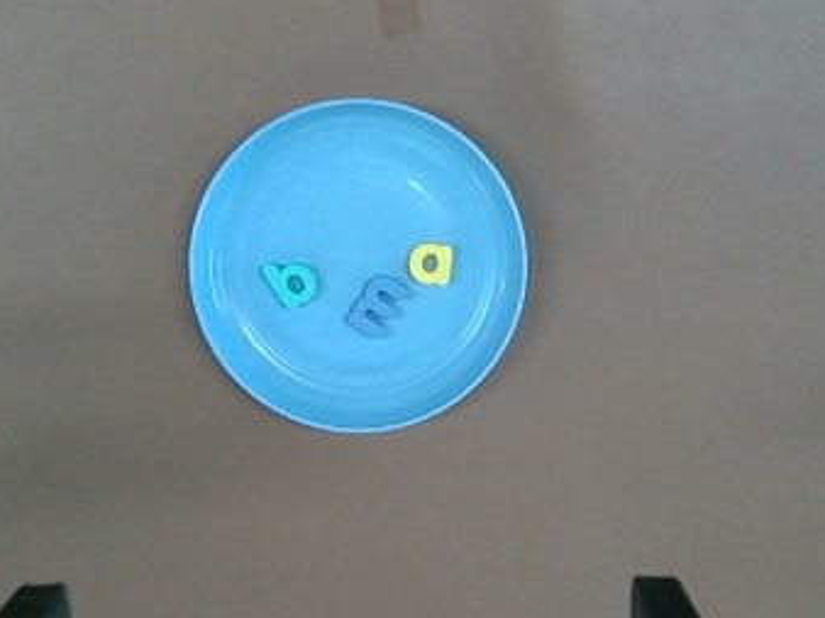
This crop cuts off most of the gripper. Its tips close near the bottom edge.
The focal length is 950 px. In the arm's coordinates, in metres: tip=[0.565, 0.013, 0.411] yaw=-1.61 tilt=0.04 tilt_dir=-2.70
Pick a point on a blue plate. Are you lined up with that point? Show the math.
Blue plate: at (355, 235)
Going straight down, the gripper lands at: (387, 261)
Gap right in the picture ≈ -0.019 m
Gap up in the picture ≈ 0.016 m
Picture right, in the arm's axes = (cos(yaw), sin(yaw)) = (cos(-1.61), sin(-1.61)) = (-0.039, -0.999)
Picture up, in the arm's axes = (-sin(yaw), cos(yaw)) = (0.999, -0.039)
Move = gap right * picture right + gap up * picture up = -0.019 * (-0.039, -0.999) + 0.016 * (0.999, -0.039) = (0.017, 0.018) m
Goal = tip + move = (0.565, 0.013) + (0.017, 0.018) = (0.582, 0.031) m
Length of the move = sqrt(0.017^2 + 0.018^2) = 0.025 m
Lined up (within 0.02 m)? 0.025 >= 0.02, so no
